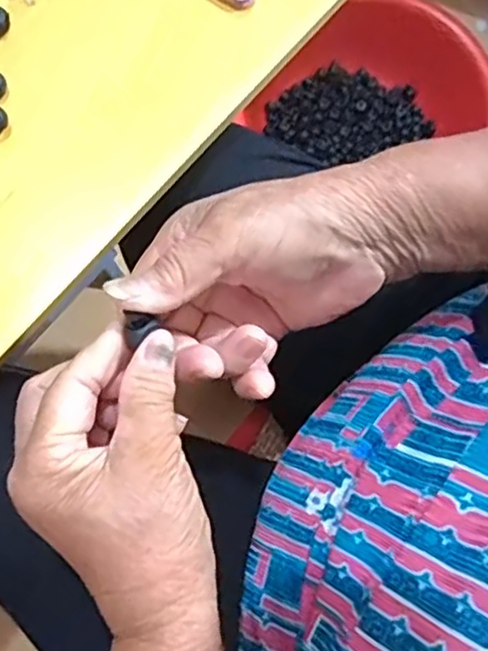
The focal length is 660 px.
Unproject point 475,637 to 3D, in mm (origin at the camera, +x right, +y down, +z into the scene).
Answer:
(65, 90, 194)

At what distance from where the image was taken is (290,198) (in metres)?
0.275

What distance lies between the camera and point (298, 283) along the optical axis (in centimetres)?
29.3

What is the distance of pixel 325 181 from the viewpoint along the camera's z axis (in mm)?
283

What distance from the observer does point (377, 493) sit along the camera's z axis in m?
0.277

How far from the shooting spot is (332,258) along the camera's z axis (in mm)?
286

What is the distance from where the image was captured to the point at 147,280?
27.3 centimetres

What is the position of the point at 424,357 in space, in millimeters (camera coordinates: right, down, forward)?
(85, 17, 331)

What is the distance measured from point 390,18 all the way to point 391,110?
12.3 centimetres

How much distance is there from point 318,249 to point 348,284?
2.9cm

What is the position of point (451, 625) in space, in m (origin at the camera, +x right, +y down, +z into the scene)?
(0.060, 0.089, 0.200)

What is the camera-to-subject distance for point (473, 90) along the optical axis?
0.964 meters

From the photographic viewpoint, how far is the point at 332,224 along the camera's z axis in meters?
0.275

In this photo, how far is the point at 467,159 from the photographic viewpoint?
285mm

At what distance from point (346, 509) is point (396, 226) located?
120mm
